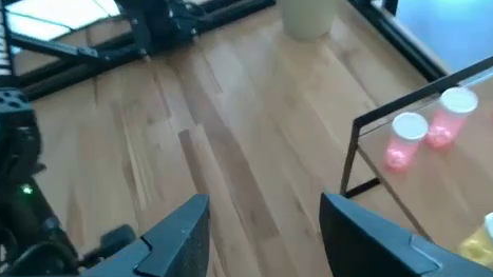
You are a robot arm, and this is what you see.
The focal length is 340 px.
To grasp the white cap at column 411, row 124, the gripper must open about 26mm.
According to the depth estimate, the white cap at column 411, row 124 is 276mm from the camera.
